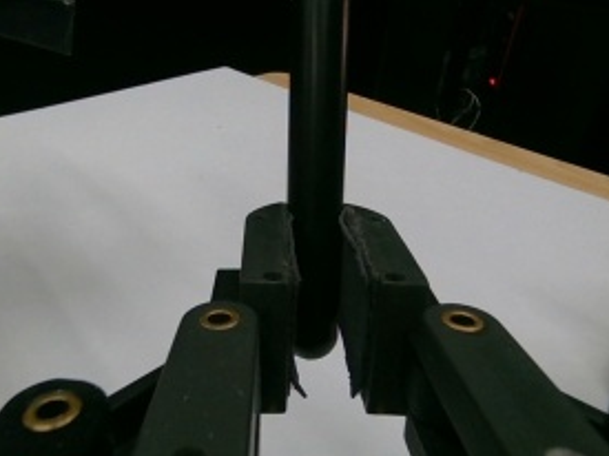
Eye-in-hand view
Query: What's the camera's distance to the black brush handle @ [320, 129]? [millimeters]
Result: 86
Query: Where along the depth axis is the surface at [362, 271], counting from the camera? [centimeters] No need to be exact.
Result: 8
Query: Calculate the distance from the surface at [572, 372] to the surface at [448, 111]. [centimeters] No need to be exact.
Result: 174
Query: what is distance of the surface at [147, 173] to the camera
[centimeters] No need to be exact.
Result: 38
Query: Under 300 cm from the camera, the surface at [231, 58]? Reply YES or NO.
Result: YES.
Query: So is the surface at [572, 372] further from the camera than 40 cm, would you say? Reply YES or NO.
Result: NO.
